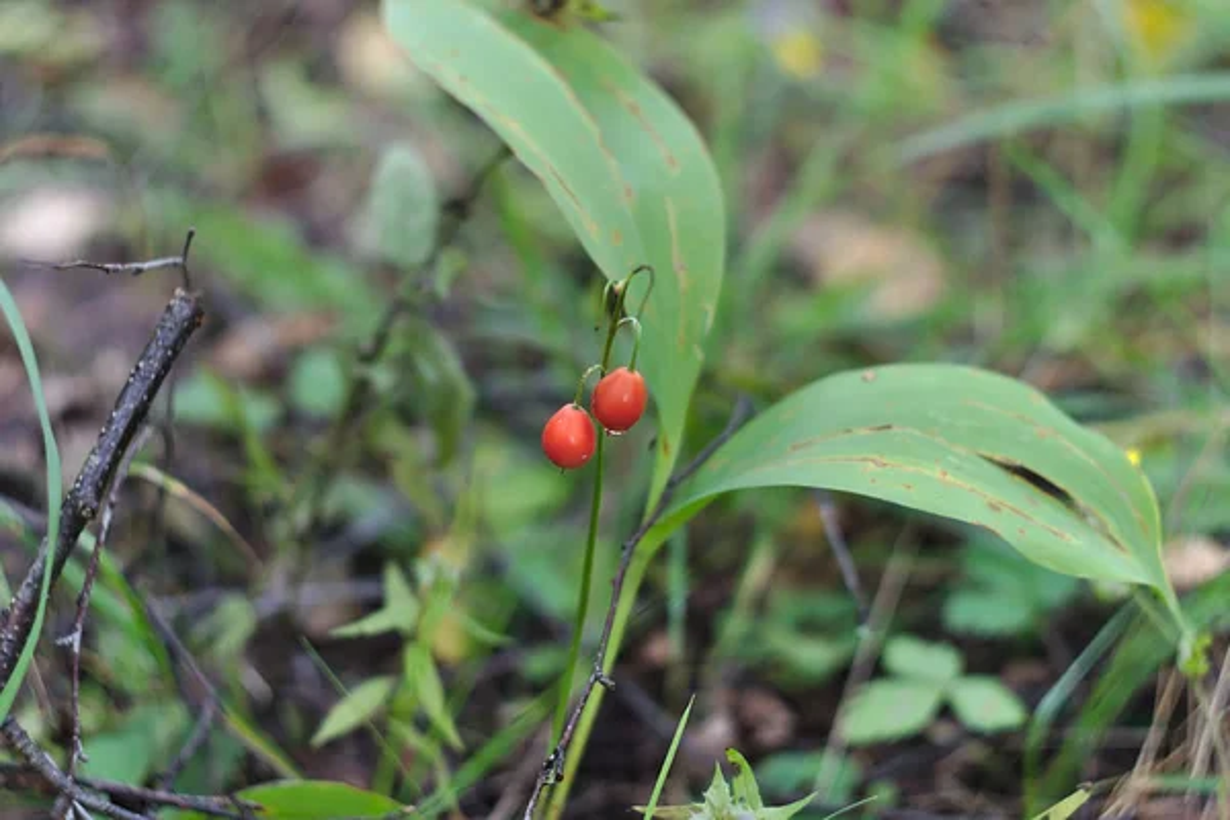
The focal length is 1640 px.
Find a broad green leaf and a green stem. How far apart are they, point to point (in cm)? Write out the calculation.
Broad green leaf: at (954, 464), depth ≈ 25.9 cm
Green stem: at (589, 542), depth ≈ 25.6 cm
Gap in the image plane ≈ 5.9 cm
Depth gap = 25.9 − 25.6 = 0.3 cm
Straight-line distance = √(gap in the image plane² + depth gap²) = √(5.9² + 0.3²) = 5.9 cm
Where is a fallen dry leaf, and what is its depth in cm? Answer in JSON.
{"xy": [872, 261], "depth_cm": 47.3}
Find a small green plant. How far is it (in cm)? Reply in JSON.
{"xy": [925, 695], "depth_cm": 31.2}
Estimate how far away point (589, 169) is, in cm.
27.6
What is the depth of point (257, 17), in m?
0.575
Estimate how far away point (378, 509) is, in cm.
37.6
